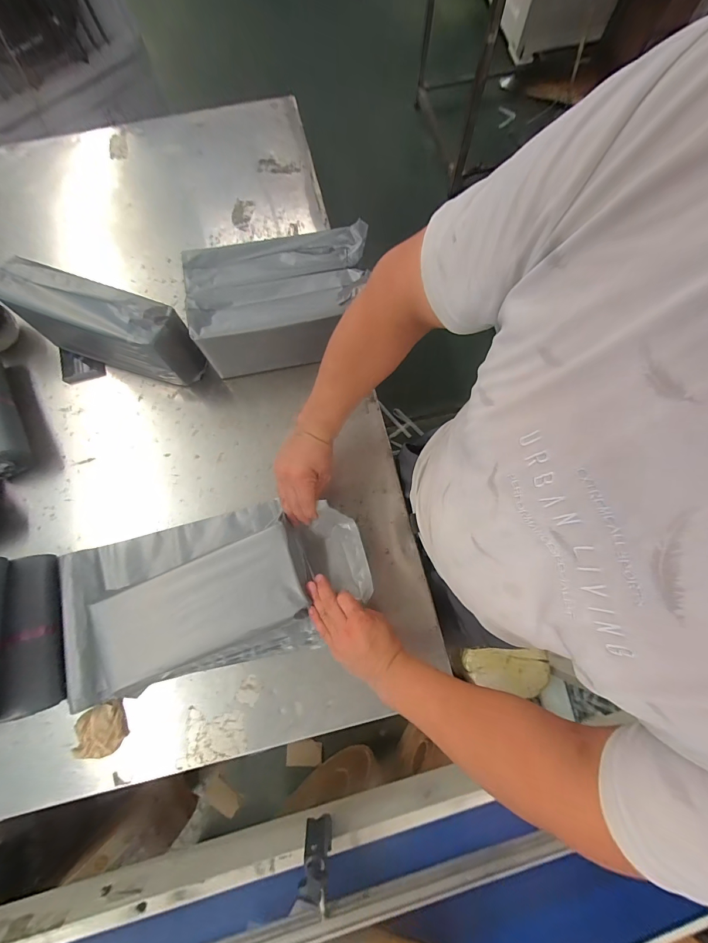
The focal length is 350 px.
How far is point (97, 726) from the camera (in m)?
0.55
